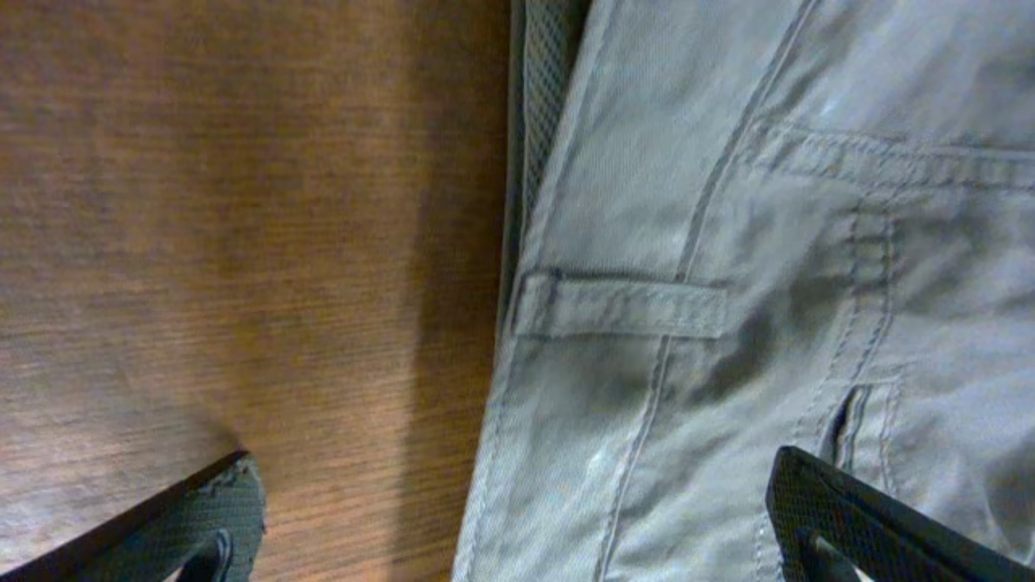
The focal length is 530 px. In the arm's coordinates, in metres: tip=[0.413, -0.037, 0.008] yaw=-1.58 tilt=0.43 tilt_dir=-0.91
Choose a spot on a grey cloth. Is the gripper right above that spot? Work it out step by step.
Grey cloth: pixel (770, 296)
Going straight down, the gripper lands at: (486, 434)
Gap right in the image ≈ 0.075 m
Gap up in the image ≈ 0.025 m
Image right, in the arm's axes = (cos(yaw), sin(yaw)) = (cos(-1.58), sin(-1.58)) = (-0.009, -1.000)
Image up, in the arm's axes = (-sin(yaw), cos(yaw)) = (1.000, -0.009)
Move = gap right × image right + gap up × image up = 0.075 × (-0.009, -1.000) + 0.025 × (1.000, -0.009) = (0.024, -0.075) m
Target = tip + move = (0.413, -0.037) + (0.024, -0.075) = (0.437, -0.112) m
Length of the move = √(0.024² + (-0.075)²) = 0.079 m
Lined up (within 0.02 m)? 0.079 ≥ 0.02, so no
